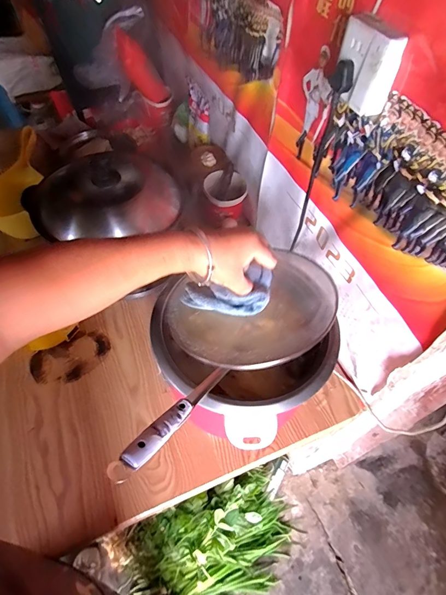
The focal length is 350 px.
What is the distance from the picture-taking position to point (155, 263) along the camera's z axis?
1.171 ft

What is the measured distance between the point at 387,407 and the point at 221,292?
0.682 metres

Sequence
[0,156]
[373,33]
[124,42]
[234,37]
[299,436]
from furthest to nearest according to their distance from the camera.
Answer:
1. [124,42]
2. [0,156]
3. [234,37]
4. [299,436]
5. [373,33]

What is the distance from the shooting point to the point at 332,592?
109.2 centimetres

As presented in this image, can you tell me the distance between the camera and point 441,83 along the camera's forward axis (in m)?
0.383

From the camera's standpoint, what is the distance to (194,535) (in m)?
0.989

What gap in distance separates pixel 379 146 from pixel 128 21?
966 millimetres

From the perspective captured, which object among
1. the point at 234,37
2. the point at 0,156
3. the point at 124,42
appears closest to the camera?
the point at 234,37

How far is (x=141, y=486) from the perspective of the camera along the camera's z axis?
599 mm

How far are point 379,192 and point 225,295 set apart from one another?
275 millimetres

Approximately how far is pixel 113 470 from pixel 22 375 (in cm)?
44.7

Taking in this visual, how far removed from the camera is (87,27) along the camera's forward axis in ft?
3.823

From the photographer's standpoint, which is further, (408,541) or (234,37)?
(408,541)

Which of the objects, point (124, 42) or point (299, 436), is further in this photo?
point (124, 42)

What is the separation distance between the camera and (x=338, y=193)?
1.952ft

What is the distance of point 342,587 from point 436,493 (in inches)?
18.53

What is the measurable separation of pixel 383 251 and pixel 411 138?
0.531 ft

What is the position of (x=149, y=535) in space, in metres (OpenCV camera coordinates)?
(-0.209, 0.674, 1.000)

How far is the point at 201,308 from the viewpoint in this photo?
481mm

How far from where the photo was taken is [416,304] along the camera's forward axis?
1.648ft

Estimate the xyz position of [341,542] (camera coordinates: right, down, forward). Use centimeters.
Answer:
(39.4, 81.0, 116.6)

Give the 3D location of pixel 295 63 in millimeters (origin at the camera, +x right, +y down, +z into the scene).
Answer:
(124, -396, 597)
